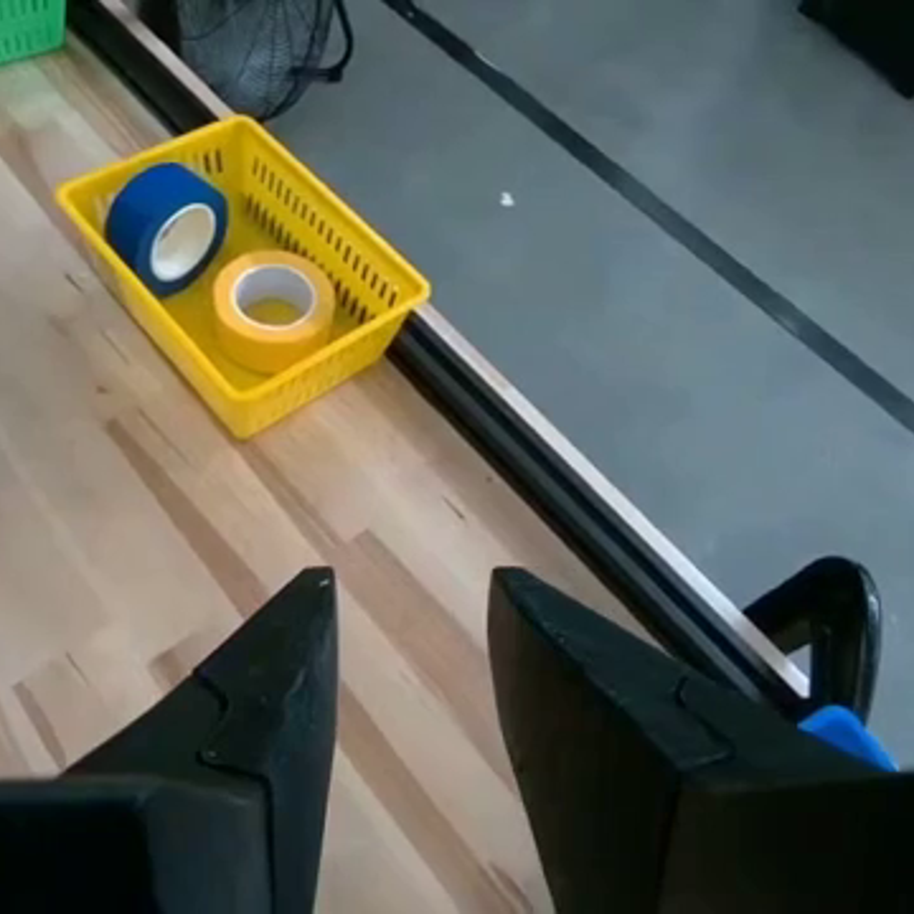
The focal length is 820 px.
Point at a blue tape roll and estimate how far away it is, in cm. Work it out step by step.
Pixel: (168, 206)
Opposite edges: (128, 184), (207, 263)
Size in the image = sqrt((207 - 128)^2 + (263 - 184)^2) = 112 px
Physical size: about 5.7 cm
Distance = focal length * physical size / size in the image = 820 * 5.7 / 112 = 41.7 cm
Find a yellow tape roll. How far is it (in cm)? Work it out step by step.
Pixel: (270, 293)
Opposite edges: (217, 312), (331, 312)
Size in the image = 331 - 217 = 114 px
Physical size: about 5.6 cm
Distance = focal length * physical size / size in the image = 820 * 5.6 / 114 = 40.3 cm
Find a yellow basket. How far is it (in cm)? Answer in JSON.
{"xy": [293, 217], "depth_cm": 43.1}
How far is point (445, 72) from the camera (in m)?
2.057
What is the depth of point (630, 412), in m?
1.555
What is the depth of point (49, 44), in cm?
52.2
